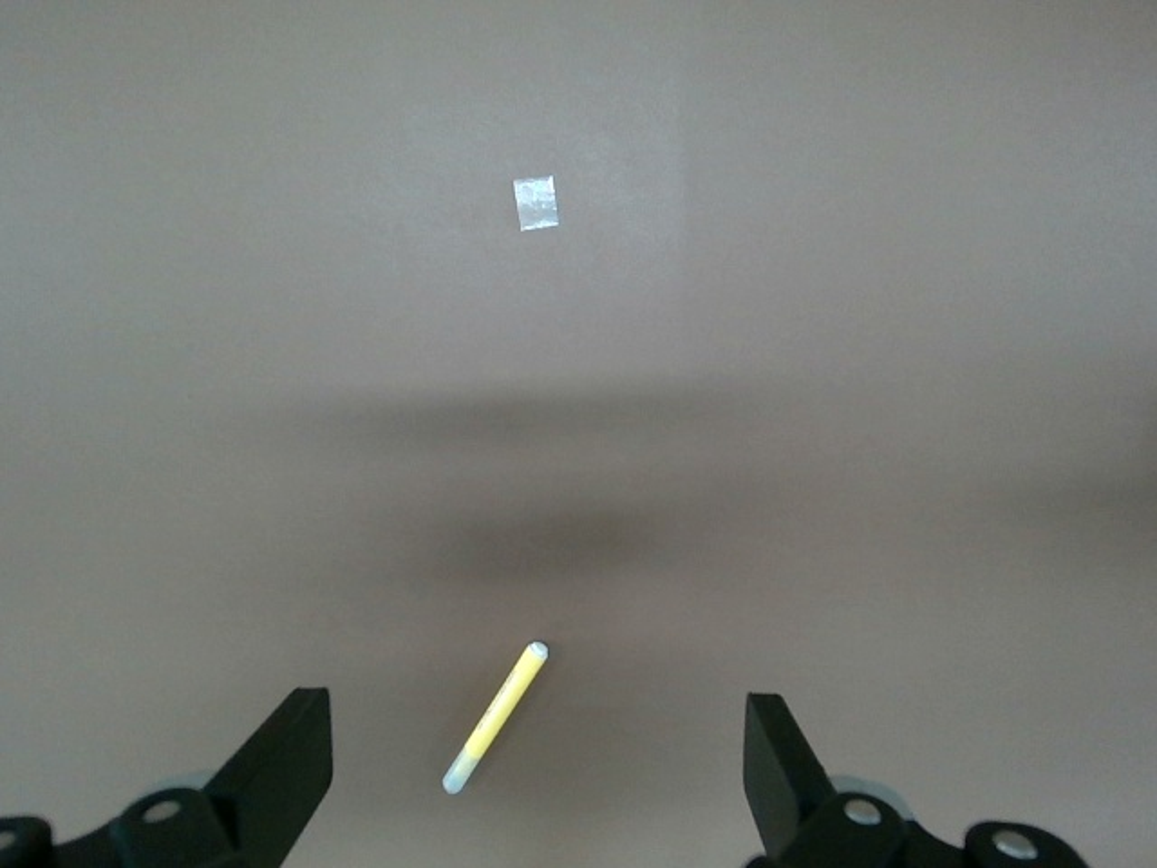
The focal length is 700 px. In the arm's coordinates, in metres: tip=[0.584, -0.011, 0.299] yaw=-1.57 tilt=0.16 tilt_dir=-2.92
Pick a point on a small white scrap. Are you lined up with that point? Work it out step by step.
Small white scrap: at (536, 199)
Where the gripper would land: (550, 423)
Offset right in the image: about -0.004 m
Offset up in the image: about 0.139 m
Image right, in the arm's axes = (cos(yaw), sin(yaw)) = (cos(-1.57), sin(-1.57)) = (0.001, -1.000)
Image up, in the arm's axes = (-sin(yaw), cos(yaw)) = (1.000, 0.001)
Move = offset right * image right + offset up * image up = -0.004 * (0.001, -1.000) + 0.139 * (1.000, 0.001) = (0.139, 0.004) m
New position = tip + move = (0.584, -0.011) + (0.139, 0.004) = (0.723, -0.007) m
Length of the move = sqrt(0.139^2 + 0.004^2) = 0.139 m
Lined up (within 0.02 m)? 0.139 >= 0.02, so no
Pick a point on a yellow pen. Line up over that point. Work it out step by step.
Yellow pen: at (532, 659)
Where the gripper would land: (550, 423)
Offset right in the image: about -0.018 m
Offset up in the image: about -0.167 m
Image right, in the arm's axes = (cos(yaw), sin(yaw)) = (cos(-1.57), sin(-1.57)) = (0.001, -1.000)
Image up, in the arm's axes = (-sin(yaw), cos(yaw)) = (1.000, 0.001)
Move = offset right * image right + offset up * image up = -0.018 * (0.001, -1.000) + (-0.167) * (1.000, 0.001) = (-0.167, 0.018) m
New position = tip + move = (0.584, -0.011) + (-0.167, 0.018) = (0.417, 0.007) m
Length of the move = sqrt((-0.167)^2 + 0.018^2) = 0.168 m
Already lined up (within 0.02 m)? 0.168 >= 0.02, so no
